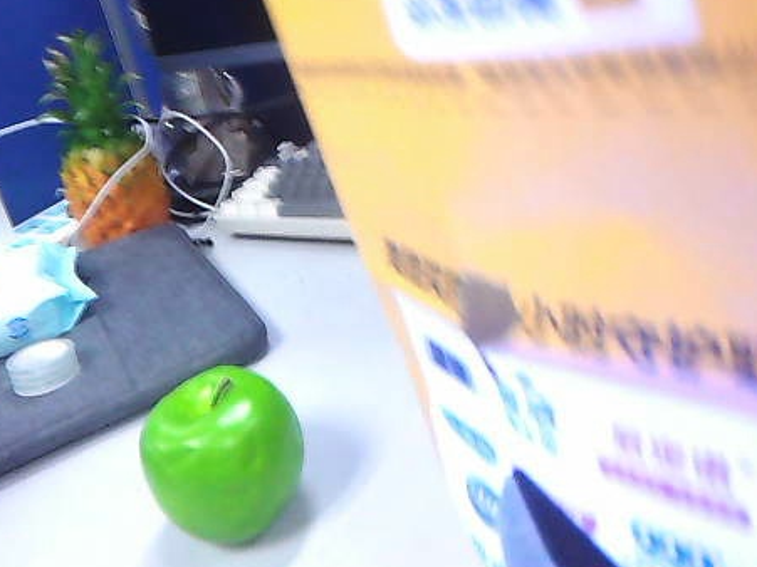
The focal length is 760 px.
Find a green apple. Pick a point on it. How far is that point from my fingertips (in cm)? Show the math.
Where the fingertips would meet: at (208, 484), depth ~ 9.6 cm
Green apple: at (220, 440), depth ~ 35.7 cm
Forward = object depth - fingertip depth = 35.7 - 9.6 = 26.1 cm
Right of the fingertips ~ -1.9 cm
Down from the fingertips ~ 8.1 cm
Total distance = sqrt(forward**2 + right**2 + down**2) = sqrt(26.1**2 + (-1.9)**2 + 8.1**2) = 27.4 cm
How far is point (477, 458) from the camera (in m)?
0.17
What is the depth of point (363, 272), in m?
0.62
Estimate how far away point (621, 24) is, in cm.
9.5
